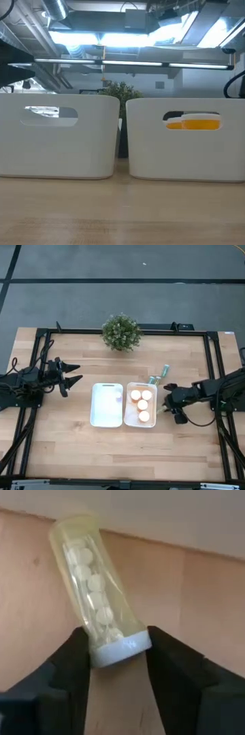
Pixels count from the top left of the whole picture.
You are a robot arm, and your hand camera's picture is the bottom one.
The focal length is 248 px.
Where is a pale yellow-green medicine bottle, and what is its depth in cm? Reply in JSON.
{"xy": [92, 591], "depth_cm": 10.3}
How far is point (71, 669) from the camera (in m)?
0.069
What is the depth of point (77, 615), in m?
0.113
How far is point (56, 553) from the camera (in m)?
0.118
